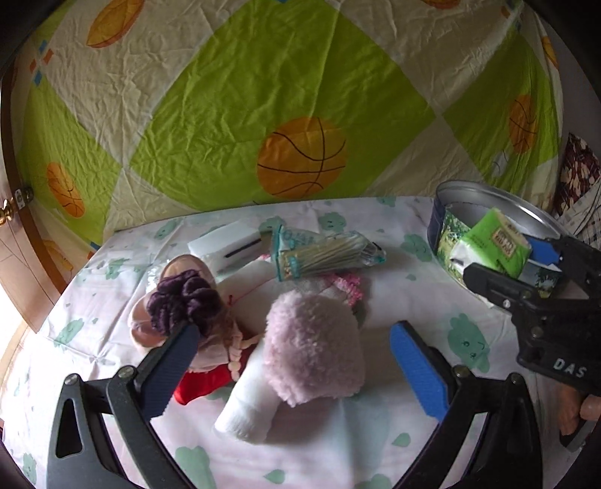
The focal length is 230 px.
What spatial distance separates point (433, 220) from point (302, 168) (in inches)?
8.44

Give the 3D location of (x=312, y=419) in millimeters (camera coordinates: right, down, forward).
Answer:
(13, 112, 128)

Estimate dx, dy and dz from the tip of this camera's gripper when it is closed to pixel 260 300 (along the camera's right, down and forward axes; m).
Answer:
(-0.029, 0.003, 0.064)

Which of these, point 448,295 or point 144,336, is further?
point 448,295

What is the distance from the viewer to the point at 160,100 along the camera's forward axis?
9.78 inches

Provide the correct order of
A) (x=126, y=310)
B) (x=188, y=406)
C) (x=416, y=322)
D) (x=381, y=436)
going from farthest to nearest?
(x=126, y=310)
(x=416, y=322)
(x=188, y=406)
(x=381, y=436)

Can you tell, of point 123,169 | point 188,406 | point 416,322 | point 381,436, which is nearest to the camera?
point 381,436

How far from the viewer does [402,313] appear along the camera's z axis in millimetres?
195

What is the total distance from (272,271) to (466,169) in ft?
1.504

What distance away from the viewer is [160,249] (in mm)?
330

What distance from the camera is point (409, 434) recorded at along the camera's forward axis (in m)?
0.107

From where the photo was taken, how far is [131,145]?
286mm

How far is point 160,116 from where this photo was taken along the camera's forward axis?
0.869 ft

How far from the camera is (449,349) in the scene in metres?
0.154

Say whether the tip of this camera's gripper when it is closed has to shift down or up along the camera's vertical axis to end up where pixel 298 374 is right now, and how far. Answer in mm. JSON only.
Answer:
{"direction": "down", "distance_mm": 27}

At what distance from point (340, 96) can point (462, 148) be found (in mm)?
283

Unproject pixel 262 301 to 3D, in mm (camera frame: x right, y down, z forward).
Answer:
(-27, 38, 194)

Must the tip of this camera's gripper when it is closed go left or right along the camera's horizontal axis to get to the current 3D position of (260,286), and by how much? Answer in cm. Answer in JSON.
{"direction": "left", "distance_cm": 3.0}

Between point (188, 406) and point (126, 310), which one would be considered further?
point (126, 310)

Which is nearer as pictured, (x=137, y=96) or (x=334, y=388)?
(x=334, y=388)

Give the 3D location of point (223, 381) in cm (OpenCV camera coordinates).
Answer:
(-5.2, 9.1, 14.5)

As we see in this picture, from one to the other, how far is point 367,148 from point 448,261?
0.222m

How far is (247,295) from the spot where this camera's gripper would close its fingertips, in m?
0.078

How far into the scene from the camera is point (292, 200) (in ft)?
1.319

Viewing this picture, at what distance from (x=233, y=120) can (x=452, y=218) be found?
31.7 cm

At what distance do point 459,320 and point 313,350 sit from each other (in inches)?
6.48

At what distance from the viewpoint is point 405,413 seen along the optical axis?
0.121 metres
